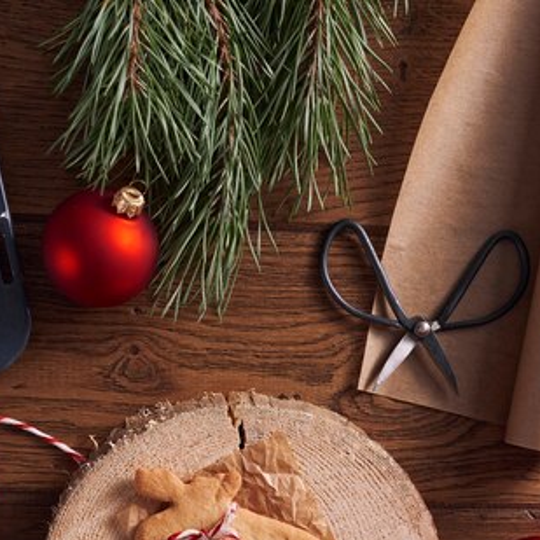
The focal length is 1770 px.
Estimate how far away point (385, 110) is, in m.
0.978
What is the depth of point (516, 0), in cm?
96.6
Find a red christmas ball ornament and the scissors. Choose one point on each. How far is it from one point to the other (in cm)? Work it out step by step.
Red christmas ball ornament: pixel (102, 247), depth ≈ 90.3 cm
Scissors: pixel (425, 324), depth ≈ 95.7 cm
Gap in the image plane ≈ 17.7 cm
Depth gap = 95.7 - 90.3 = 5.4 cm
Straight-line distance = sqrt(gap in the image plane^2 + depth gap^2) = sqrt(17.7^2 + 5.4^2) = 18.5 cm
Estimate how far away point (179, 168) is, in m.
0.938
